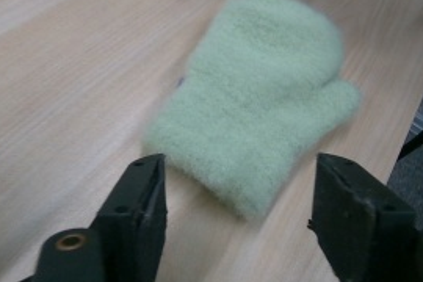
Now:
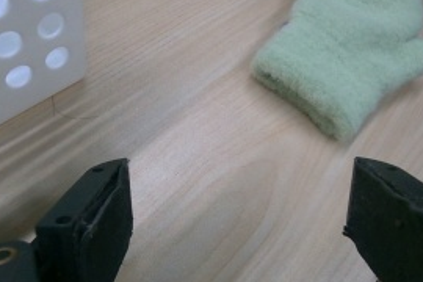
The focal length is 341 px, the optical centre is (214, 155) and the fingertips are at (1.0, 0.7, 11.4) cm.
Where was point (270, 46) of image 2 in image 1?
[156, 120]
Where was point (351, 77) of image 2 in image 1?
[257, 145]
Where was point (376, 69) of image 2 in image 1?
[287, 130]
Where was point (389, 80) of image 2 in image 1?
[302, 141]
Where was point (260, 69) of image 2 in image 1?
[146, 151]
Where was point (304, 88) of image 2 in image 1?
[198, 171]
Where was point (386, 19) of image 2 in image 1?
[297, 65]
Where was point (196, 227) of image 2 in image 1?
out of view
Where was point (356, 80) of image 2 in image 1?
[262, 149]
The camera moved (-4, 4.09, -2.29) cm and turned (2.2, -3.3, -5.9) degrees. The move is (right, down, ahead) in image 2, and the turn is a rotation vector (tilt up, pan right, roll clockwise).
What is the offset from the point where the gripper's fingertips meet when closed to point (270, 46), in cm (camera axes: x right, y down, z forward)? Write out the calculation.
In image 1: (156, 120)
Lens distortion: small
With the camera's turn undone = (156, 120) rotated by (-2.2, 3.3, 5.9) degrees = (179, 129)
Disparity in x = 179 − 270 = -91 px
Pixels from centre = 179 − 214 = -35 px
Depth = (focal length × move right − pixels from centre × move ahead) / disparity = (341 × (-4) − (-35) × (-2.29)) / (-91) = (-1364 − 80.15) / (-91) = -1444.15 / (-91) = 15.9 cm
Right of the camera = (x − centre x) × depth / focal length = (270 − 214) × 15.9 / 341 = 2.6 cm
Down from the camera = (y − centre y) × depth / focal length = (46 − 155) × 15.9 / 341 = -5.1 cm
From the fingertips = (right, down, depth) − fingertips = (2.6, -5.1, 15.9) − (1.0, 0.7, 11.4) = (1.6, -5.8, 4.5) cm
Between the fingers? no
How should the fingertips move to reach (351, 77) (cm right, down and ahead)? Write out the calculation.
In image 1: (257, 145)
Lens distortion: small
With the camera's turn undone = (257, 145) rotated by (-2.2, 3.3, 5.9) degrees = (277, 164)
Disparity in y = 164 − 77 = 87 px
Pixels from centre = 164 − 155 = 9 px
Depth = (focal length × move down − pixels from centre × move ahead) / disparity = (341 × 4.09 − 9 × (-2.29)) / 87 = (1394.69 − (-20.61)) / 87 = 1415.3 / 87 = 16.3 cm
Right of the camera = (x − centre x) × depth / focal length = (351 − 214) × 16.3 / 341 = 6.5 cm
Down from the camera = (y − centre y) × depth / focal length = (77 − 155) × 16.3 / 341 = -3.7 cm
From the fingertips = (right, down, depth) − fingertips = (6.5, -3.7, 16.3) − (1.0, 0.7, 11.4) = (5.5, -4.4, 4.9) cm
Between the fingers? no
